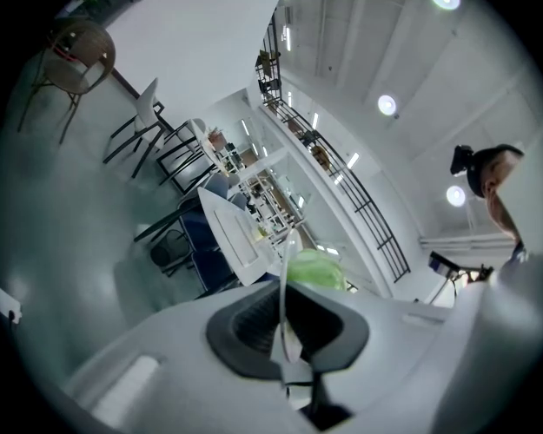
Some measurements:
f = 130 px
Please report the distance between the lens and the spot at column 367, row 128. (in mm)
3324
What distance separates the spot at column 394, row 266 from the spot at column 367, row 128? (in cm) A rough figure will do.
468
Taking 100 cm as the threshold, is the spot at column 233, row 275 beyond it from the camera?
no
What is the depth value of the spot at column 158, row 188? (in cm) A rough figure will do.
142
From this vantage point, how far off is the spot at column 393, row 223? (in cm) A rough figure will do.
318
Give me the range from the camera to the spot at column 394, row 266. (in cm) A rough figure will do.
292
